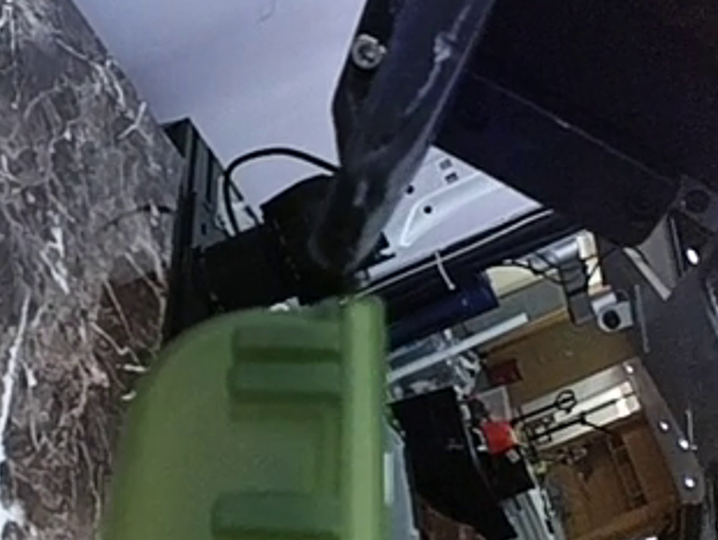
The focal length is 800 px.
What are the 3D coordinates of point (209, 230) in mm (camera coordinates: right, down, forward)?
(-126, -33, 664)

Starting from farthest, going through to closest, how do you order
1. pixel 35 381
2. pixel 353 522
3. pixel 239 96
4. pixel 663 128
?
1. pixel 239 96
2. pixel 35 381
3. pixel 663 128
4. pixel 353 522

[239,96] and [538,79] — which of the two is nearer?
[538,79]

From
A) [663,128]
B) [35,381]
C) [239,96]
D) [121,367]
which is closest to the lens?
[663,128]

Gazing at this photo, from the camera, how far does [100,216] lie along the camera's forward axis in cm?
49.6

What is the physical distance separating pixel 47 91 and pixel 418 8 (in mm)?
448

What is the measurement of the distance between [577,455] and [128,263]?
4504 mm

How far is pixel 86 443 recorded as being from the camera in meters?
0.384

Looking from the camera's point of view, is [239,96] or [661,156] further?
[239,96]

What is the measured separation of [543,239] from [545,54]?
739mm

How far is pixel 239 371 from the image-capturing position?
7.4 cm

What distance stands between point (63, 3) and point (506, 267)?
550mm

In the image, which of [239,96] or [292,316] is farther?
[239,96]

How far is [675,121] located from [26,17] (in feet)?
1.566

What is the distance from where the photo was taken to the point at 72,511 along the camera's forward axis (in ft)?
1.141

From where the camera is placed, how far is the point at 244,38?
2.343 ft

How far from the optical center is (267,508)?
0.064m

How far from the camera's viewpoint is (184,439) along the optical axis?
6.9 cm

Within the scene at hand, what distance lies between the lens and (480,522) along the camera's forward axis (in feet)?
12.331

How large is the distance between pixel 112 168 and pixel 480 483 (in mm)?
3295

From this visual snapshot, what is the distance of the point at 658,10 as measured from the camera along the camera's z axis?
134 millimetres

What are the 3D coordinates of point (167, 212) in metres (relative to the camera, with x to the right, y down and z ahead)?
(-0.151, -0.045, 0.614)

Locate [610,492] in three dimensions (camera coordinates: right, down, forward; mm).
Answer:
(1555, 1350, 4596)
